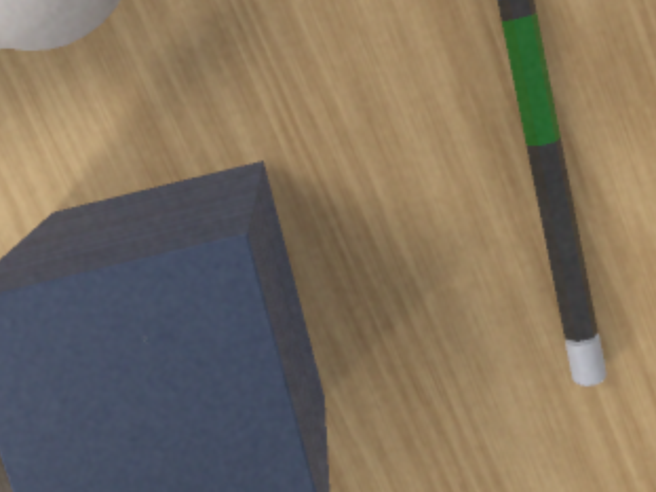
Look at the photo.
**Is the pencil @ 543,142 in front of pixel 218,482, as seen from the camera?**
Nope.

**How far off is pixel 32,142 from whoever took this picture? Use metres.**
0.241

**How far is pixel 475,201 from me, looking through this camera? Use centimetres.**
24.7

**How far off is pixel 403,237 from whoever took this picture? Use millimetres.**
249

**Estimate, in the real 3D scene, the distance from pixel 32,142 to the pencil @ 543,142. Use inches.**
4.8

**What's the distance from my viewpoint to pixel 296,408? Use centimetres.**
18.3

